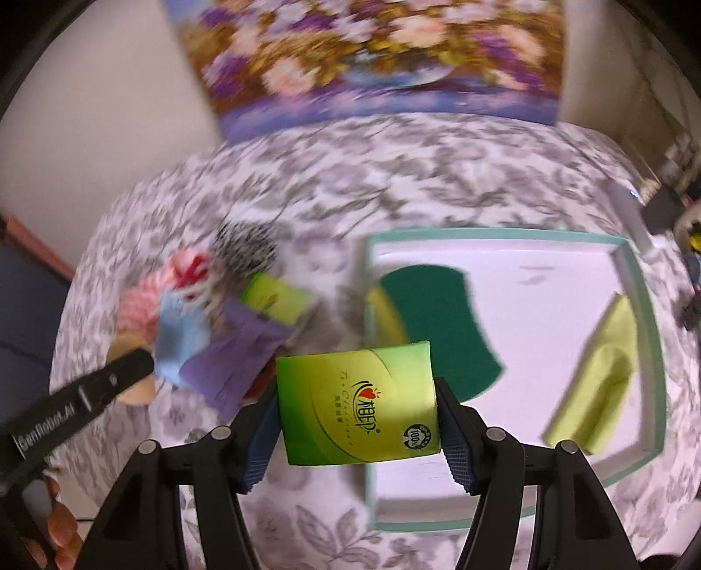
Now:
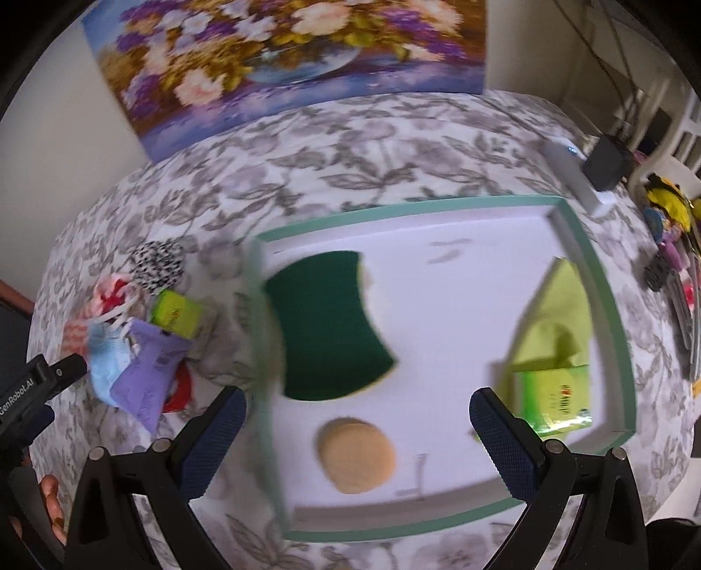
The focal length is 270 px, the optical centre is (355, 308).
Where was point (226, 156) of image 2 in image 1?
[317, 150]
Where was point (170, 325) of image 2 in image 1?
[265, 309]
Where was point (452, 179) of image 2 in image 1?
[537, 209]
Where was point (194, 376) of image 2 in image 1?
hidden
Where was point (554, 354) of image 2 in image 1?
[611, 374]
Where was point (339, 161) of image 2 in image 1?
[438, 175]
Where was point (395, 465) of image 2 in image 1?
hidden
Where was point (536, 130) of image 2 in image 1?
[603, 168]
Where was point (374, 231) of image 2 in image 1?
[476, 248]
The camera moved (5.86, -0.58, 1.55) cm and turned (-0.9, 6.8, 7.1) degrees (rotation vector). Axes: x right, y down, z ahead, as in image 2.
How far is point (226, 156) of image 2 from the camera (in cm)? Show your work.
Same point in image 1: (317, 150)
Lens distortion: too large to triangulate
Estimated depth ≈ 29.4 cm
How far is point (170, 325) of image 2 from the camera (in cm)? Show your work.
Same point in image 1: (265, 309)
Lens distortion: too large to triangulate
Estimated depth ≈ 19.1 cm
